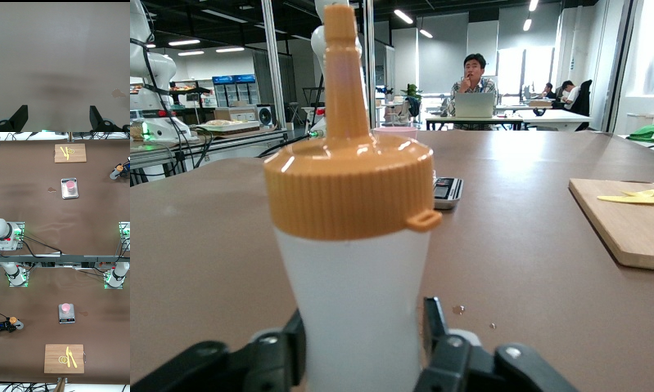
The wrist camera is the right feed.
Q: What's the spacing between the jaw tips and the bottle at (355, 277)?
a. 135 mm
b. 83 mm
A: b. 83 mm
